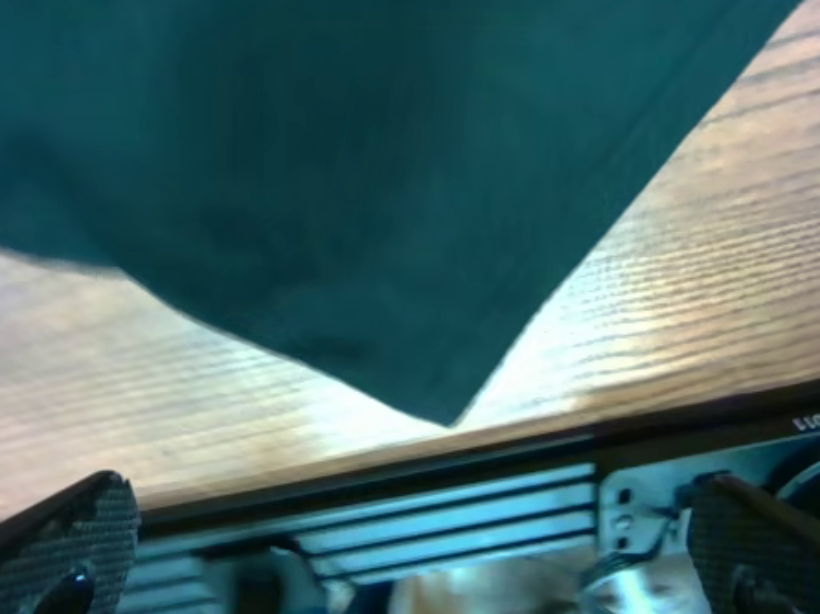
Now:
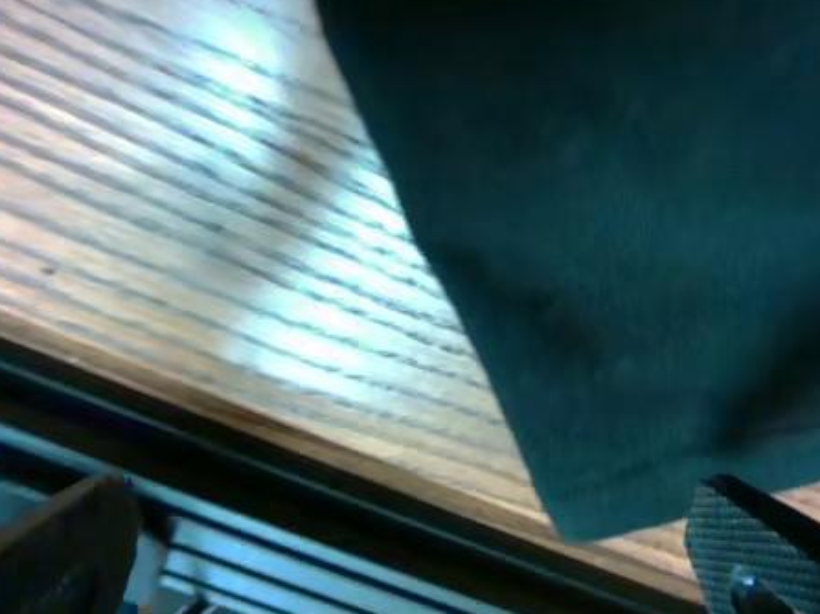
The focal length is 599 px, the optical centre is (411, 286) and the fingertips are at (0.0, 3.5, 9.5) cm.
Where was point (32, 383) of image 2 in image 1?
[196, 515]
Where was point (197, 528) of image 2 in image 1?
[310, 536]
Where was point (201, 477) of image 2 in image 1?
[297, 508]
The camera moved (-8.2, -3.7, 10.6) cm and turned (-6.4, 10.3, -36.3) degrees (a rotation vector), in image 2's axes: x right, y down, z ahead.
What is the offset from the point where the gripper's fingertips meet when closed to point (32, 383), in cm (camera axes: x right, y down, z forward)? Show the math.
In image 1: (196, 515)
Lens distortion: small
Corrected for the turn = (196, 515) rotated by (6.4, -10.3, 36.3) degrees = (-7, 247)
Parallax in y = 247 - 383 = -136 px
Pixels from centre = 247 - 286 = -39 px
Depth = (focal length * move down - pixels from centre * move ahead) / parallax = (599 * (-3.7) - (-39) * 10.6) / (-136) = (-2216.3 - (-413.4)) / (-136) = -1802.9 / (-136) = 13.3 cm
Right of the camera = (x - centre x) * depth / focal length = (32 - 411) * 13.3 / 599 = -8.4 cm
Down from the camera = (y - centre y) * depth / focal length = (383 - 286) * 13.3 / 599 = 2.2 cm
Offset = (right, down, depth) - fingertips = (-8.4, 2.2, 13.3) - (0.0, 3.5, 9.5) = (-8.4, -1.3, 3.8) cm
Between the fingers? no
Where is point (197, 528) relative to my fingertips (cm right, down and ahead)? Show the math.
In image 1: (310, 536)
Lens distortion: small
Corrected for the turn = (310, 536) rotated by (6.4, -10.3, 36.3) degrees = (91, 335)
Parallax in y = 335 - 528 = -193 px
Pixels from centre = 335 - 286 = 49 px
Depth = (focal length * move down - pixels from centre * move ahead) / parallax = (599 * (-3.7) - 49 * 10.6) / (-193) = (-2216.3 - 519.4) / (-193) = -2735.7 / (-193) = 14.2 cm
Right of the camera = (x - centre x) * depth / focal length = (197 - 411) * 14.2 / 599 = -5.1 cm
Down from the camera = (y - centre y) * depth / focal length = (528 - 286) * 14.2 / 599 = 5.7 cm
Offset = (right, down, depth) - fingertips = (-5.1, 5.7, 14.2) - (0.0, 3.5, 9.5) = (-5.1, 2.2, 4.7) cm
Between the fingers? no
